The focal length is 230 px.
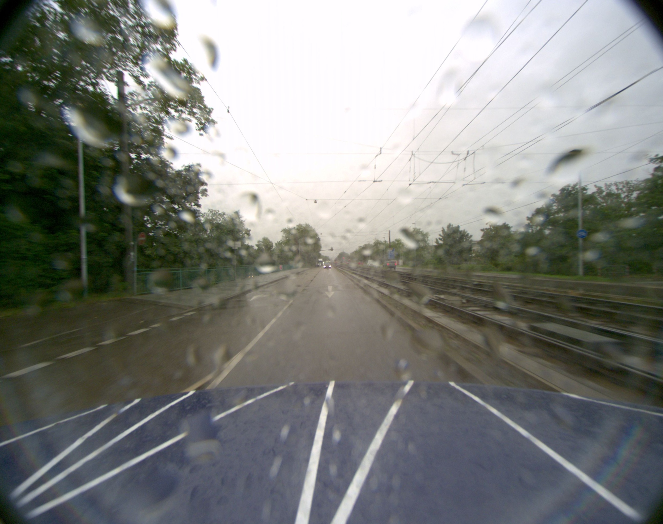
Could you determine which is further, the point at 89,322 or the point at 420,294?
the point at 420,294

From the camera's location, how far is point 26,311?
855 cm

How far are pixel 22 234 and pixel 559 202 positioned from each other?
1562 inches

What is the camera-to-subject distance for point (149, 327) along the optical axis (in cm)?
695

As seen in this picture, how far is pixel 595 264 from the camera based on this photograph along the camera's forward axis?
19.8 meters

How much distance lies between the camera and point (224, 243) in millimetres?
19989

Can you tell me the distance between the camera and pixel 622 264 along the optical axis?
17882 mm

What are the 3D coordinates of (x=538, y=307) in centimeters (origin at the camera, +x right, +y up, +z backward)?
(641, -134, -725)

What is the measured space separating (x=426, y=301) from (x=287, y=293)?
739cm

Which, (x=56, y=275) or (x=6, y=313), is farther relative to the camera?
(x=56, y=275)

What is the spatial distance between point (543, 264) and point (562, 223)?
5160 mm

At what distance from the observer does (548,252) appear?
76.9ft

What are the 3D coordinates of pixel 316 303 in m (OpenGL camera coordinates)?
(-0.66, -1.57, -9.33)

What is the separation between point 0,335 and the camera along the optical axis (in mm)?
6452

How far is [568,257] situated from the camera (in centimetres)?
2346

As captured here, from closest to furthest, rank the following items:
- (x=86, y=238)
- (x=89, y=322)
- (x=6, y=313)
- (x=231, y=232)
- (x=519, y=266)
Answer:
(x=89, y=322) → (x=6, y=313) → (x=86, y=238) → (x=231, y=232) → (x=519, y=266)

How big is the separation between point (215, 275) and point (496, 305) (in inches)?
673

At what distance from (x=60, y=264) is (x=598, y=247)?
3508 centimetres

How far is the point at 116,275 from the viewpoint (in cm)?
1219

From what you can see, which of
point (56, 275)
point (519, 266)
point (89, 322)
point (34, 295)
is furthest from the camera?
point (519, 266)

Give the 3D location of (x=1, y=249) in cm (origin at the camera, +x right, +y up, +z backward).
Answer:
(-1108, 51, -778)

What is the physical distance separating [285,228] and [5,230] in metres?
68.6

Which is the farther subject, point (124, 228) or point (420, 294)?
point (124, 228)
